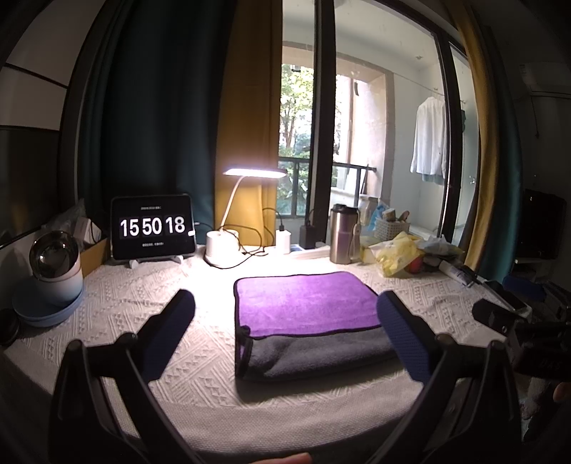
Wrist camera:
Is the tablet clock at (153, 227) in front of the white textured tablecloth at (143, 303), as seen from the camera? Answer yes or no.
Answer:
No
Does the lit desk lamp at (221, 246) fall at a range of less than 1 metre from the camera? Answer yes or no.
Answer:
Yes
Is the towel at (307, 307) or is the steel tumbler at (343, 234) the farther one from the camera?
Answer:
The steel tumbler is deeper.
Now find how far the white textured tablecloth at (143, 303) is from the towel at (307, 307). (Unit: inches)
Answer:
My estimate is 12.5 inches.
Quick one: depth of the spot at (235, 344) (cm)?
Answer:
About 28.6 centimetres from the camera.
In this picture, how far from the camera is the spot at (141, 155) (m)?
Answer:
It's roughly 0.516 metres from the lens.
